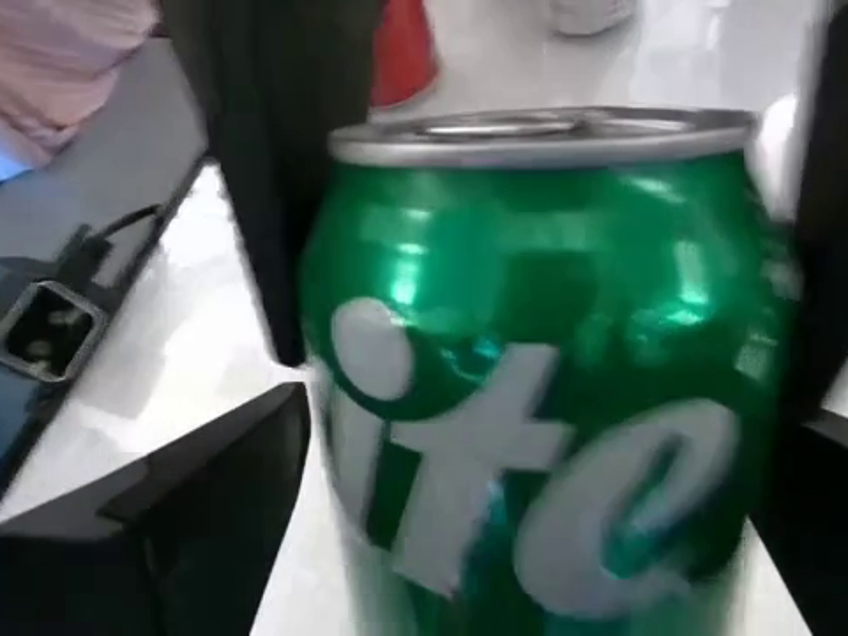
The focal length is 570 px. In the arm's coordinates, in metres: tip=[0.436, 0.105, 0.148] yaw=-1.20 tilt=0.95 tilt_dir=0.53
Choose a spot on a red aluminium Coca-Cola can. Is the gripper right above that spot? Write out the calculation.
Red aluminium Coca-Cola can: pixel (403, 50)
Spot straight below the gripper: (512, 414)
Gap right in the image ≈ -0.065 m
Gap up in the image ≈ 0.281 m
Image right, in the arm's axes = (cos(yaw), sin(yaw)) = (cos(-1.20), sin(-1.20)) = (0.362, -0.932)
Image up, in the arm's axes = (-sin(yaw), cos(yaw)) = (0.932, 0.362)
Move = gap right * image right + gap up * image up = -0.065 * (0.362, -0.932) + 0.281 * (0.932, 0.362) = (0.238, 0.162) m
New position = tip + move = (0.436, 0.105) + (0.238, 0.162) = (0.674, 0.267) m
Length of the move = sqrt(0.238^2 + 0.162^2) = 0.288 m
Lined up (within 0.02 m)? 0.288 >= 0.02, so no
